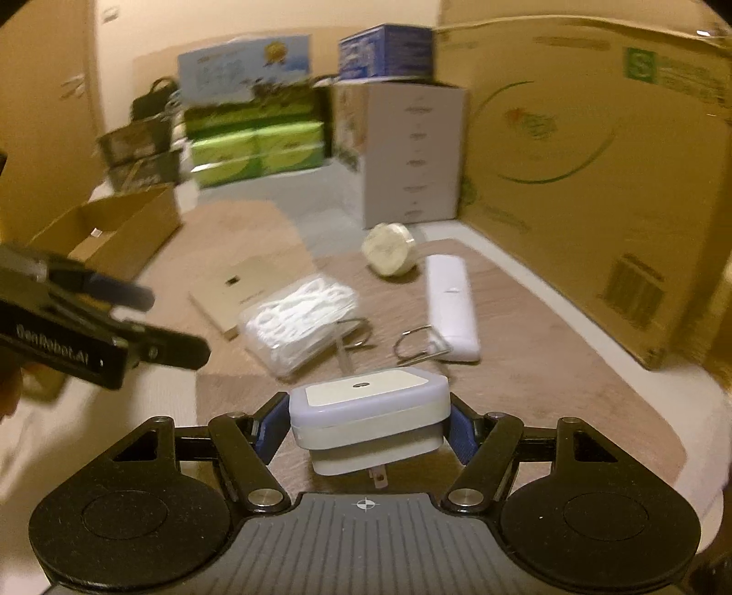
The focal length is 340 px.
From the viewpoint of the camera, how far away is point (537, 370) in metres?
0.231

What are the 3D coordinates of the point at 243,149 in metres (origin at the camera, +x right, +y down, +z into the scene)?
(-0.231, -0.318, 0.568)

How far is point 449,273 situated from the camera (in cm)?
31.2

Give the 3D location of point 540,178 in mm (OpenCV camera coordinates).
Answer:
(174, -137, 286)

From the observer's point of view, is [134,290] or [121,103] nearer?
[134,290]

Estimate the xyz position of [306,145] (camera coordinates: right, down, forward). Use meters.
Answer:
(-0.115, -0.337, 0.610)

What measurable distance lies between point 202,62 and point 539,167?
2.066 feet

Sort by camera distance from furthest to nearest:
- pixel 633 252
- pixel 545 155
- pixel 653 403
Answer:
pixel 545 155 > pixel 633 252 > pixel 653 403

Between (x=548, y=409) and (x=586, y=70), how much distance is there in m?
0.278

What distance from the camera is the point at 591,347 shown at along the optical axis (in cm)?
24.6

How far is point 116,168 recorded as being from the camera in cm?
53.7

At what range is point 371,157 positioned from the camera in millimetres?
359

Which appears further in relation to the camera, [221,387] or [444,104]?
[444,104]

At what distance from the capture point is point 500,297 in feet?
0.992

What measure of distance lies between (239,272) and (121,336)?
21.3 centimetres

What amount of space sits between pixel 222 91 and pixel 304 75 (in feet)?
0.562

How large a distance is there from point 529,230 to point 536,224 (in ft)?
0.043

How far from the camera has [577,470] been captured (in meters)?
0.059

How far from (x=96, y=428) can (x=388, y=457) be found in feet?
0.717

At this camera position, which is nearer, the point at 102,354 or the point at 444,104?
the point at 102,354

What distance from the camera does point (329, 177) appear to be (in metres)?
0.591

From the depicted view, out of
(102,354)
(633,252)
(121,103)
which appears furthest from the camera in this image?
(121,103)

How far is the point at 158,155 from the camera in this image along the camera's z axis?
1.858 ft
